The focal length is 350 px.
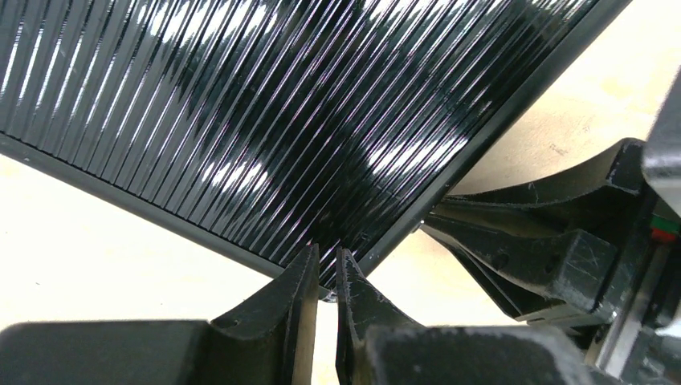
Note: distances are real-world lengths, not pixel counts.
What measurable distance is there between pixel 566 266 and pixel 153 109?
146 mm

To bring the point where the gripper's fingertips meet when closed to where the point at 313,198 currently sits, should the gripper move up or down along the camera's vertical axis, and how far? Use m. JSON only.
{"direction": "up", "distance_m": 0.023}

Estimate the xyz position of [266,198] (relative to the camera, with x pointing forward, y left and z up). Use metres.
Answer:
(0.141, 0.032, -0.001)

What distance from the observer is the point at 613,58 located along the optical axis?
187 mm

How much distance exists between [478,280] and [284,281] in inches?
5.39

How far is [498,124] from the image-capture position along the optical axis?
0.425 feet

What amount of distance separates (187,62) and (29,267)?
217mm

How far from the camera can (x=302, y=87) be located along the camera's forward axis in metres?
0.12

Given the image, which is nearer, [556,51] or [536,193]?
[556,51]

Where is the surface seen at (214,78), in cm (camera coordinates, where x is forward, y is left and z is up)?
(11.6, 4.4, 4.0)

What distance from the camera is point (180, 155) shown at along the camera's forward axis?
0.423 feet

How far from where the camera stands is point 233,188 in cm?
13.7

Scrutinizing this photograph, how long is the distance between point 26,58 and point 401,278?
23.3cm

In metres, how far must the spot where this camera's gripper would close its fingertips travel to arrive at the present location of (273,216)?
0.03

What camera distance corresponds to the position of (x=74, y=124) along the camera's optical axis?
0.394 feet

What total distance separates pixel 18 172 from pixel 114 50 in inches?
5.74

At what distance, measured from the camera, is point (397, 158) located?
0.14m

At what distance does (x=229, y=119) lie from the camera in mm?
124

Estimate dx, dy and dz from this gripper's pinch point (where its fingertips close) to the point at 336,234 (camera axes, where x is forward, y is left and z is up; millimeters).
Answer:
(3, -4, 7)

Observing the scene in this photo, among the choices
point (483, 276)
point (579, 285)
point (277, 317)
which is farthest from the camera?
point (483, 276)

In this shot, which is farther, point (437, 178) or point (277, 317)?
point (437, 178)

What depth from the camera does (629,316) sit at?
101 mm

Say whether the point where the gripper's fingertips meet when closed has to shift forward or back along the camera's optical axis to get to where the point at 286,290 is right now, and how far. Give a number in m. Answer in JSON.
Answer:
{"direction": "back", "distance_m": 0.056}

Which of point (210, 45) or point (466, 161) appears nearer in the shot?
point (210, 45)

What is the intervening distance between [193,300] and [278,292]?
195mm

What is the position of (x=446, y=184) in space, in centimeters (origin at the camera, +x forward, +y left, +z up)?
(14.1, -4.1, 0.5)

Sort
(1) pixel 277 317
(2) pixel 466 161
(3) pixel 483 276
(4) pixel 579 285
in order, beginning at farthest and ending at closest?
(3) pixel 483 276 → (2) pixel 466 161 → (4) pixel 579 285 → (1) pixel 277 317
